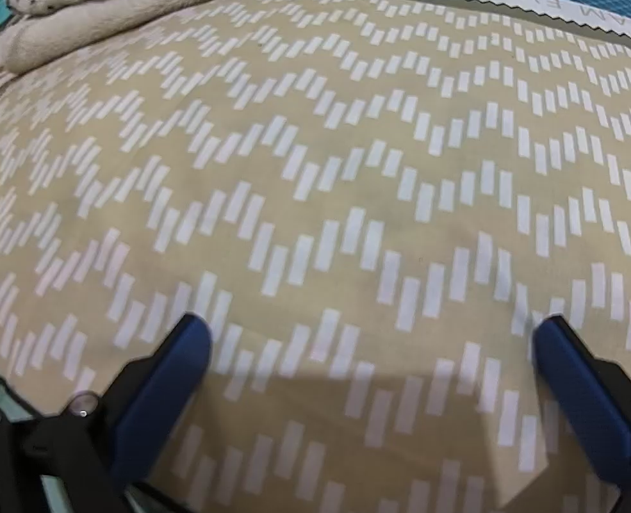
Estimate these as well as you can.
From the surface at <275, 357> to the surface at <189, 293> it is 34 mm.
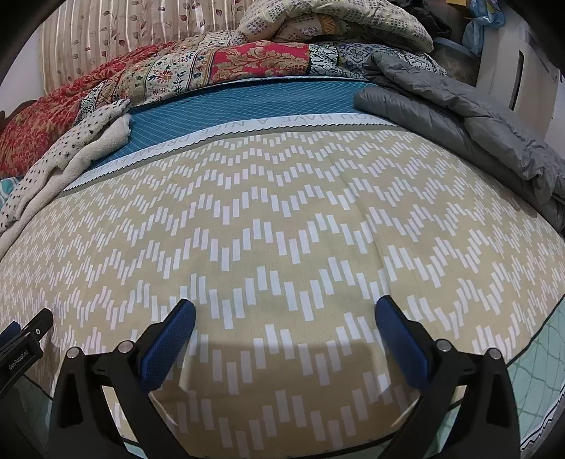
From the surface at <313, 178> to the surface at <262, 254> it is 81 mm.
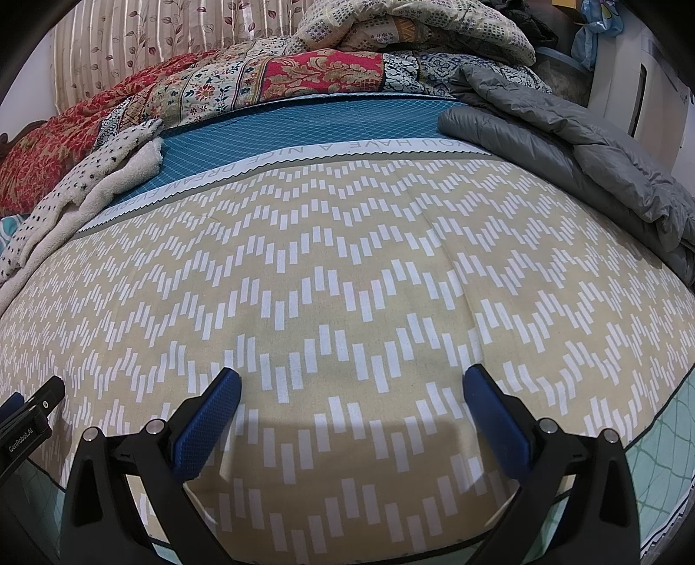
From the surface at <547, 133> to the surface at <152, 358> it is 389 mm.
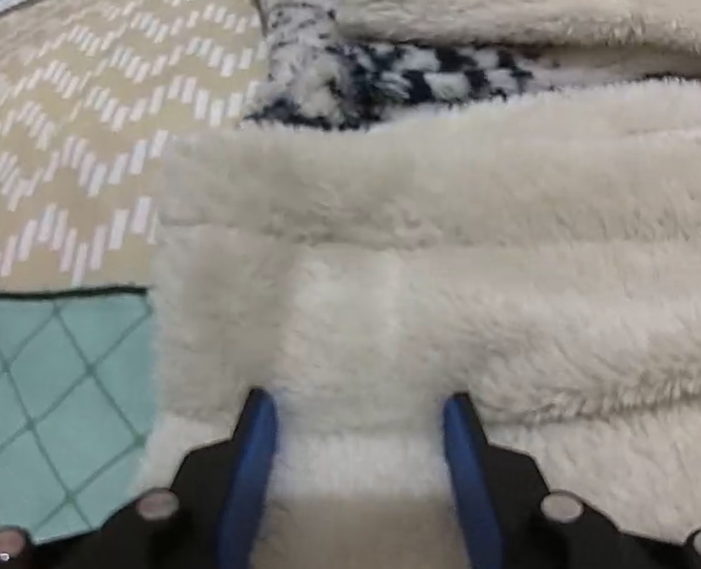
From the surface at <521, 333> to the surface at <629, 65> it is 108 mm.
